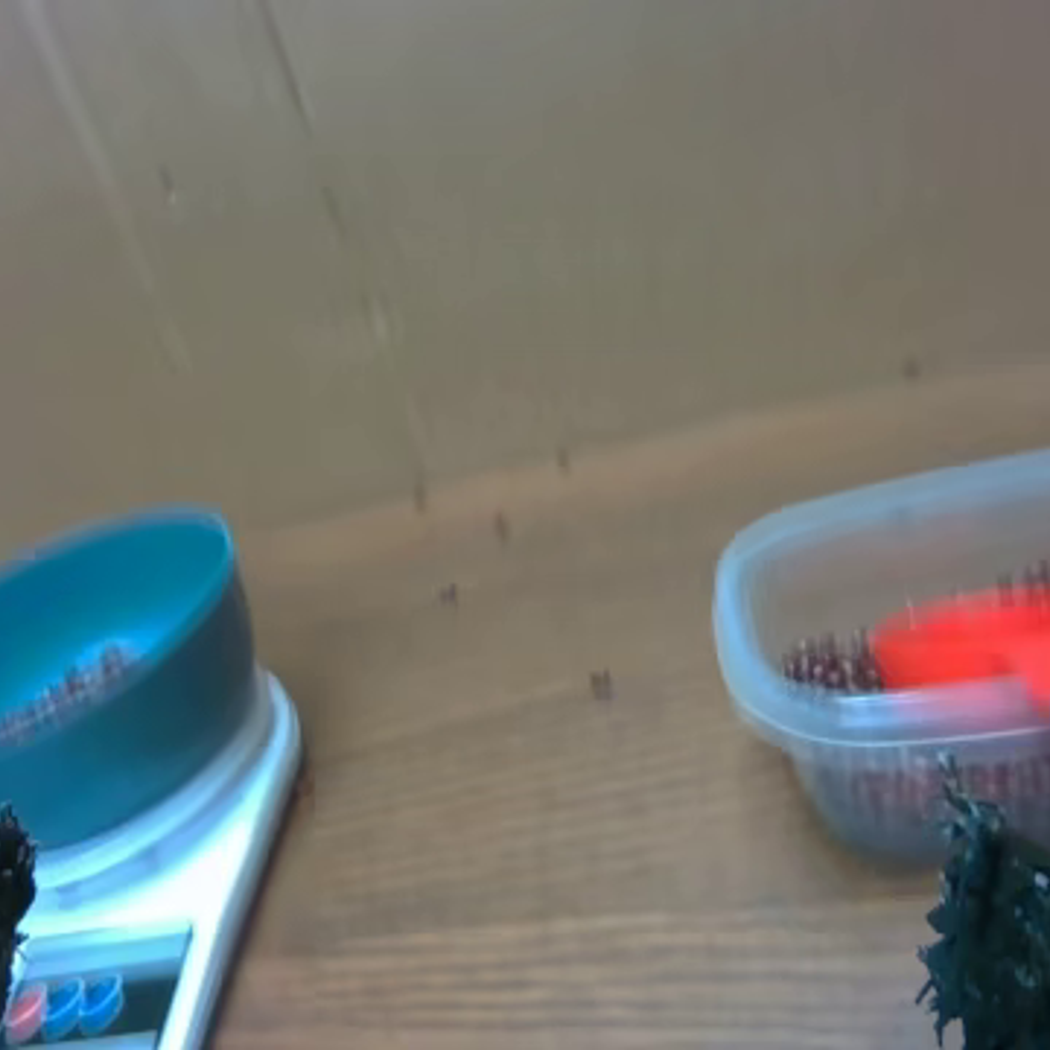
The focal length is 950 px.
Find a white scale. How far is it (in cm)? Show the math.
Position in the image: (135, 920)
Opposite edges: (87, 842), (252, 899)
Apparent size = sqrt((252 - 87)^2 + (899 - 842)^2) = 175 px
Real size: about 6.3 cm
Distance from the camera = focal length * real size / apparent size = 950 * 6.3 / 175 = 34.2 cm
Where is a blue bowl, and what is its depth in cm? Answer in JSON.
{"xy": [129, 584], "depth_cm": 44.8}
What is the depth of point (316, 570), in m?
0.579
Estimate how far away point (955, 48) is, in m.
0.494
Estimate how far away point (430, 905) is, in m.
0.324
